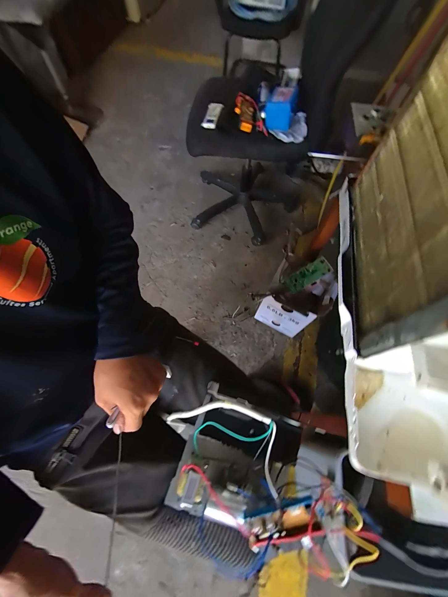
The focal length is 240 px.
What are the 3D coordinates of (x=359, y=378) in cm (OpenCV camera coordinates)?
(17.4, 10.3, 30.3)

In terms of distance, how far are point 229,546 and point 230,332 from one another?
2.509ft

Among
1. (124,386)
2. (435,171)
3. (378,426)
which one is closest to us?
(435,171)

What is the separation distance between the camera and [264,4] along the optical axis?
1.574m

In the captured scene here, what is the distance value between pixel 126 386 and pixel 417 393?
0.375 metres

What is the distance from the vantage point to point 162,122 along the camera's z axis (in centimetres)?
179.4

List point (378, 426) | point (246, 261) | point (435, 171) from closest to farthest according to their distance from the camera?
point (435, 171) < point (378, 426) < point (246, 261)

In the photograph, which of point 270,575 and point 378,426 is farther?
point 270,575

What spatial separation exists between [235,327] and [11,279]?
37.30 inches

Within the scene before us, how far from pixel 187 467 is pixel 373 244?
0.436 meters

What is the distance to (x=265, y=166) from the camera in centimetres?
149.3

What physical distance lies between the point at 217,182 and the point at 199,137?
497mm

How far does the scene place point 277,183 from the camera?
155.9 centimetres

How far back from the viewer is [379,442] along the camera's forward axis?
275 millimetres

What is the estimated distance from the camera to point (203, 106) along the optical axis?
0.938 m

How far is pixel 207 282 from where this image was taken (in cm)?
121.0

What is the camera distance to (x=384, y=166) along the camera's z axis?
0.310 metres

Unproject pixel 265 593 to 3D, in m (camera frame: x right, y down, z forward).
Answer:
(0.130, 0.918, 0.735)

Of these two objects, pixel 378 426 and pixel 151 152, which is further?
pixel 151 152

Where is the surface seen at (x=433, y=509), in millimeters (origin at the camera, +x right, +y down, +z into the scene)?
(222, 224, 250)

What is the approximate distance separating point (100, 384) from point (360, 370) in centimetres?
35.1

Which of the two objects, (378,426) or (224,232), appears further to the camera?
(224,232)

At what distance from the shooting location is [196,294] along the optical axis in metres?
1.167
